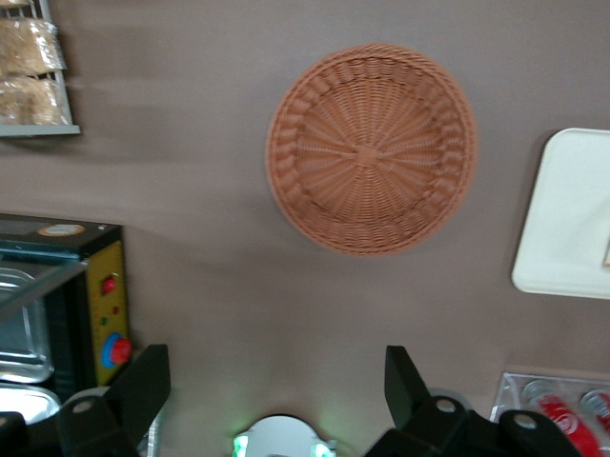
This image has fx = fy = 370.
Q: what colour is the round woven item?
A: Orange-brown
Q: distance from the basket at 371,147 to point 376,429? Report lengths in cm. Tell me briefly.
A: 54.8 cm
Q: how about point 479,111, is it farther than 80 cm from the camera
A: No
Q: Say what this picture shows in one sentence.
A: A robot gripper's view of a grey surface with an empty round woven basket, surrounded by a small oven-like appliance, a white tray, red cans and a rack of wrapped packages.
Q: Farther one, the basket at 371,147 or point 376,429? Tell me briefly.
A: Point 376,429.
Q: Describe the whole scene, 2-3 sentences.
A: An empty round wicker basket sits on a plain grey surface near the top centre. A black and yellow oven-like appliance is on the left below a rack of clear-wrapped packages, and a white tray is cut off at the right edge. Black gripper parts and a white rounded device with green lights are along the bottom, with red cans in a clear container at bottom right.
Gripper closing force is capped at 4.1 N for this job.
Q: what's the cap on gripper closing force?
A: 4.1 N
